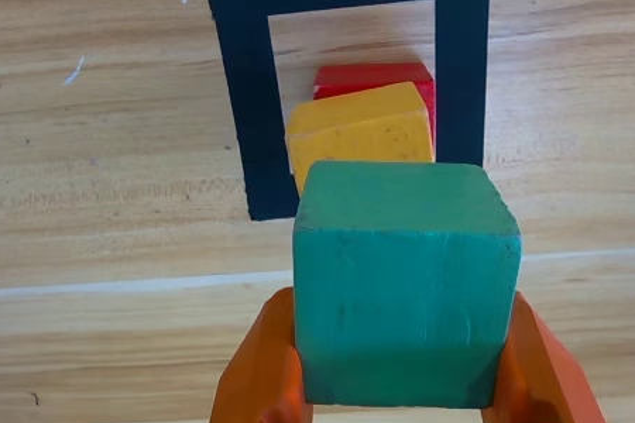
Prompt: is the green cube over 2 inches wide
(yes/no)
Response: No

